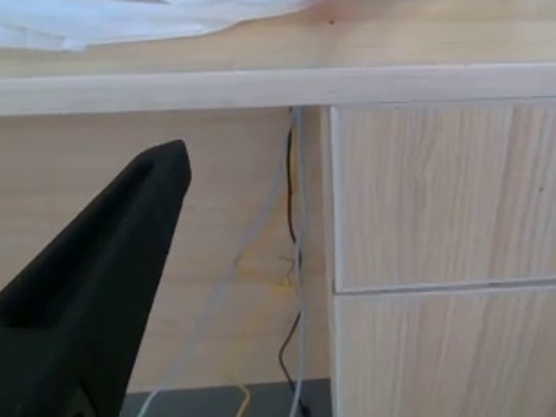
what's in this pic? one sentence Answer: A light wood desk with drawer fronts on the right, several cables hanging underneath, some white sheet-like material on top, and a black gripper part at the left.
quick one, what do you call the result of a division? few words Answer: The quotient.
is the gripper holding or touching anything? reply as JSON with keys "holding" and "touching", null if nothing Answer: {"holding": null, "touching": null}
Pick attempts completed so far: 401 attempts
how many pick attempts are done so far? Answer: 401 pick attempts have been completed so far.
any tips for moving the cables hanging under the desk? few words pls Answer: Move gently, don't yank or snag them.
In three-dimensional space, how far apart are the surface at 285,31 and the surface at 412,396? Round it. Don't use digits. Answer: Thirty-one centimetres.
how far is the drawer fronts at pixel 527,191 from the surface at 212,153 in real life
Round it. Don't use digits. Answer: Sixty centimetres.
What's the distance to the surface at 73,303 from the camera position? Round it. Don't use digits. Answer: Nine centimetres.
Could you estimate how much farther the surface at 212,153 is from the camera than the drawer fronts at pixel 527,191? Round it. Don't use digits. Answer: Fifty-four centimetres.
